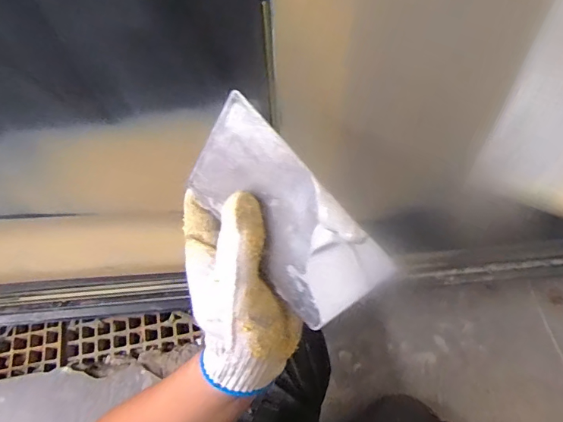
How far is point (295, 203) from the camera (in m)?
0.28
